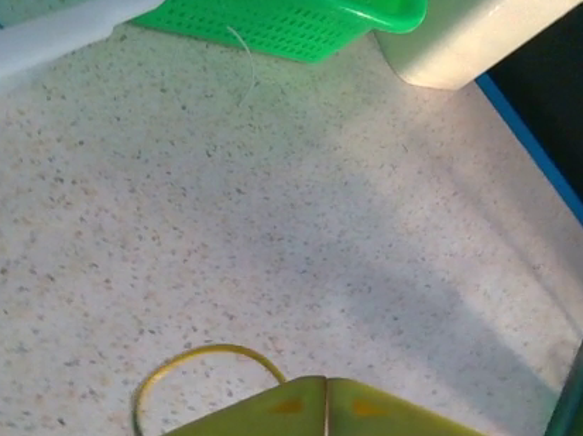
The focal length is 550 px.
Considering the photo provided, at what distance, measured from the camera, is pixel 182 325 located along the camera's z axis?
30.4 centimetres

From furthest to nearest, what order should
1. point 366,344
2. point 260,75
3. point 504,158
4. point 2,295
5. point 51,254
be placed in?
point 504,158 → point 260,75 → point 366,344 → point 51,254 → point 2,295

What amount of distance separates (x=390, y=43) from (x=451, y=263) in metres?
0.226

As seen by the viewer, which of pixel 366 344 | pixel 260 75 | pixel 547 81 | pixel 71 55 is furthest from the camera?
pixel 547 81

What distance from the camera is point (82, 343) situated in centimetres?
27.2

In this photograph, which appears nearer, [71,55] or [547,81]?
[71,55]

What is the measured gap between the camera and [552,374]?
1.530 feet

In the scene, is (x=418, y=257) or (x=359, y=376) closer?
(x=359, y=376)

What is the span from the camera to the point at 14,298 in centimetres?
26.4

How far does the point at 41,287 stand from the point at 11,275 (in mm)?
14

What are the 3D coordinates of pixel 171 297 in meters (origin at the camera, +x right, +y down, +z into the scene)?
(-0.066, 0.043, 0.307)

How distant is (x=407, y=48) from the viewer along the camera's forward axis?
1.703ft

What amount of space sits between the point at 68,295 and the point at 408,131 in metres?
0.338

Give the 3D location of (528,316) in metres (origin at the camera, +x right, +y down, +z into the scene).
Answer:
(0.213, 0.089, 0.484)

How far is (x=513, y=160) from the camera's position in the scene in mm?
597

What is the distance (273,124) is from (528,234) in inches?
11.79

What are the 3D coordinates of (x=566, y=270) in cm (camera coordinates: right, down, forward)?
(28.6, 5.4, 55.6)

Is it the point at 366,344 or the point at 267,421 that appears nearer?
the point at 267,421

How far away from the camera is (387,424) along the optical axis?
0.073 m

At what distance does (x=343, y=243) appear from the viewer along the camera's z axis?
1.305 feet

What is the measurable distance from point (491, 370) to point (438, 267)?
0.090m

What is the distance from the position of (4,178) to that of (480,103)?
0.500 meters

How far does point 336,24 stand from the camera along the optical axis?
0.392 metres
